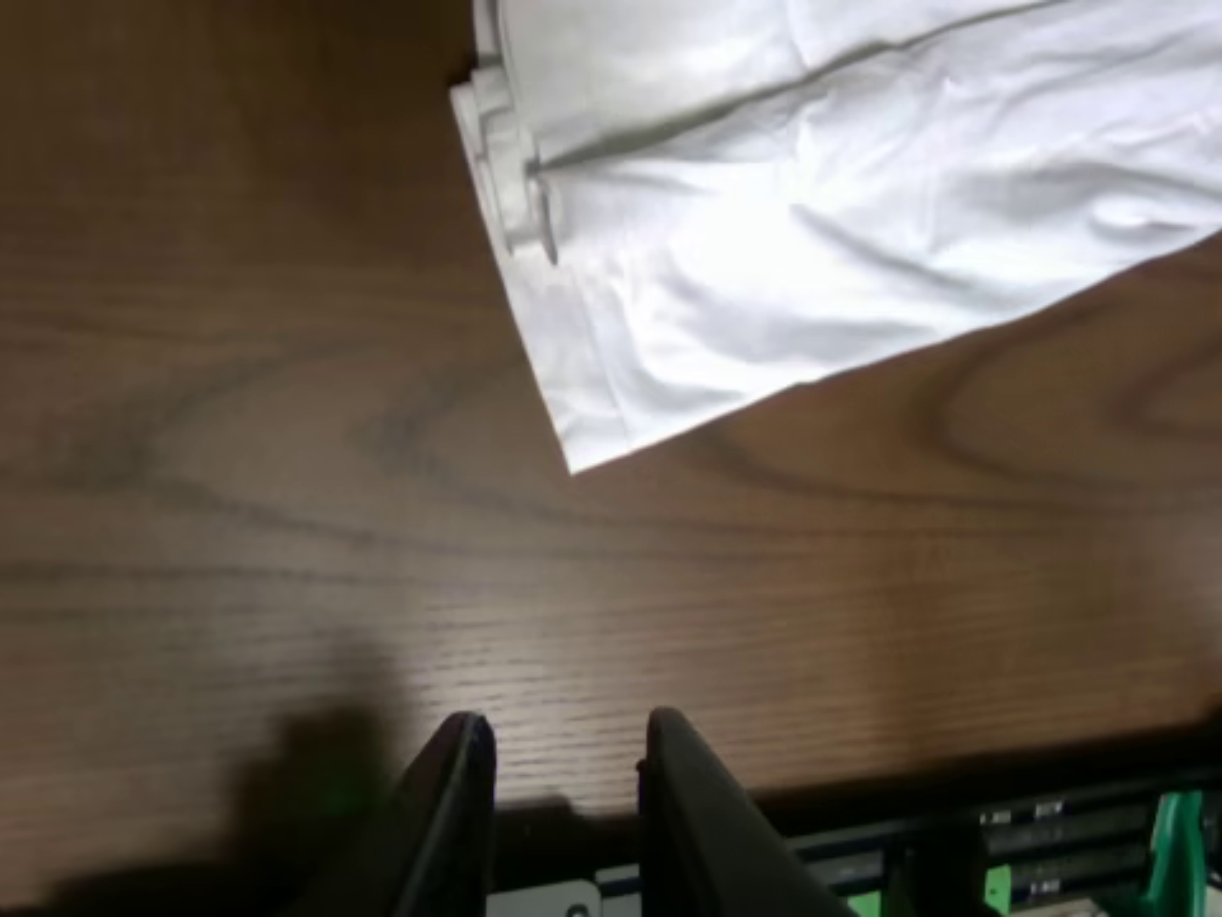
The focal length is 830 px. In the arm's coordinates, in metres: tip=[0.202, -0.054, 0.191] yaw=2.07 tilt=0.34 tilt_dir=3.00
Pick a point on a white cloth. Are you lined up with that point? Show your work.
White cloth: pixel (793, 189)
Going straight down, the gripper lands at: (424, 452)
Offset right in the image ≈ 0.121 m
Offset up in the image ≈ 0.091 m
Image right, in the arm's axes = (cos(yaw), sin(yaw)) = (cos(2.07), sin(2.07)) = (-0.479, 0.878)
Image up, in the arm's axes = (-sin(yaw), cos(yaw)) = (-0.878, -0.479)
Move = offset right × image right + offset up × image up = 0.121 × (-0.479, 0.878) + 0.091 × (-0.878, -0.479) = (-0.138, 0.063) m
Goal = tip + move = (0.202, -0.054) + (-0.138, 0.063) = (0.064, 0.009) m
Length of the move = √((-0.138)² + 0.063²) = 0.152 m
Lined up (within 0.02 m)? 0.152 ≥ 0.02, so no
